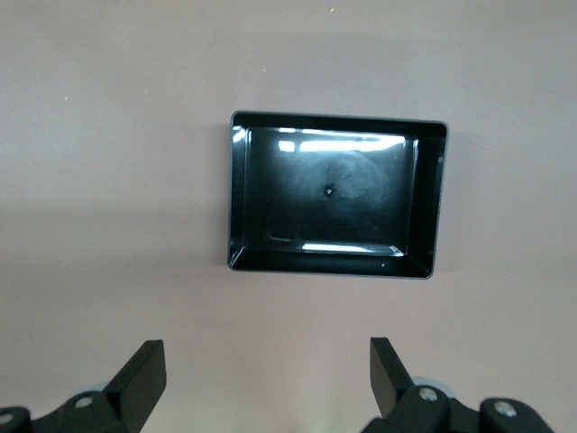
<question>what depth is the spot at (136, 260) at</question>
<answer>64.0 cm</answer>
<question>Using depth, how far is the spot at (462, 415) from the box near (335, 194)? Write "absent" for anything that's not in the picture.</question>
<answer>53.1 cm</answer>
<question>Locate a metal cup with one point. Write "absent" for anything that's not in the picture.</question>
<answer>absent</answer>
<question>Tell me the distance from the viewpoint to the spot at (100, 161).</question>
<answer>61.4 cm</answer>
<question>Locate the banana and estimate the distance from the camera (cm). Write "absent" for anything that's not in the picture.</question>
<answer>absent</answer>
